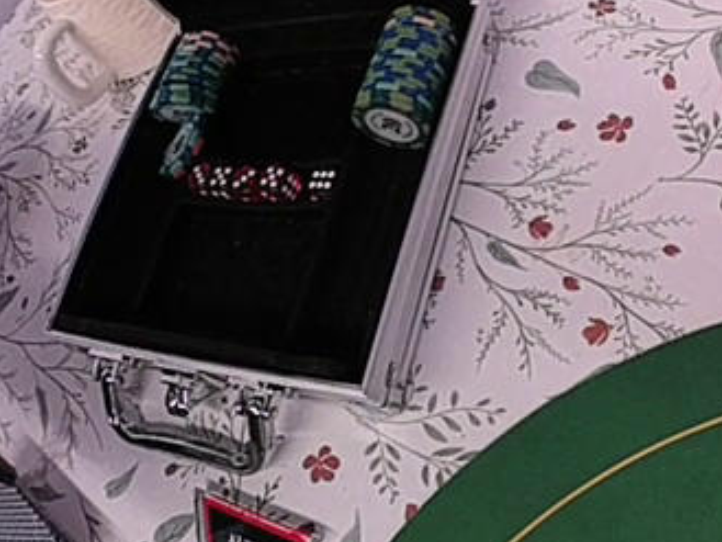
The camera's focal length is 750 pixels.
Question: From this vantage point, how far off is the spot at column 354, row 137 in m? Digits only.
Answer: 0.364

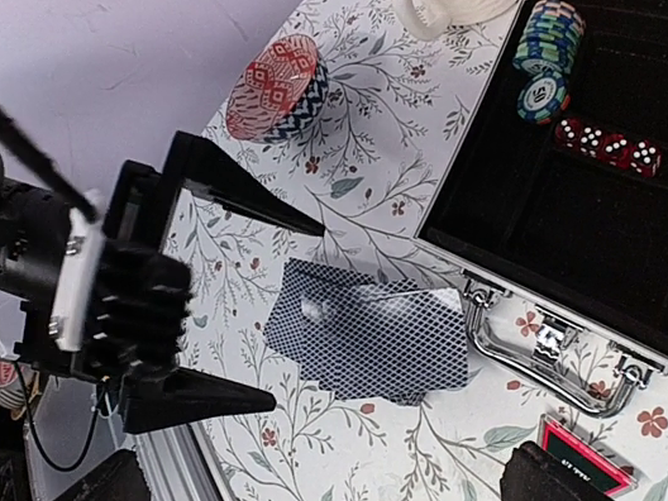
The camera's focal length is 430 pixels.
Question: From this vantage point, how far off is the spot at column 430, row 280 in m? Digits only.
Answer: 0.280

